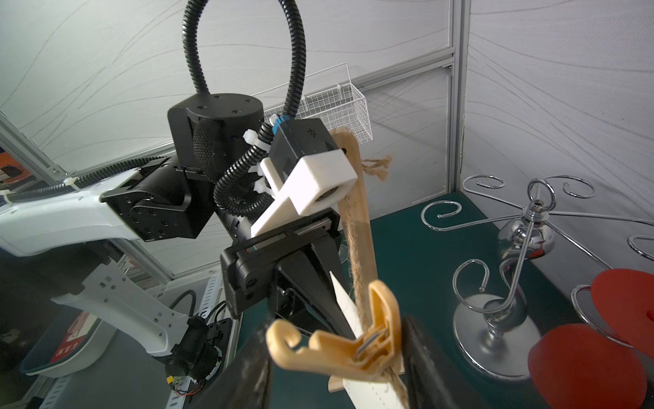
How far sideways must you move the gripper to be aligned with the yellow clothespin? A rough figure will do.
right 8 millimetres
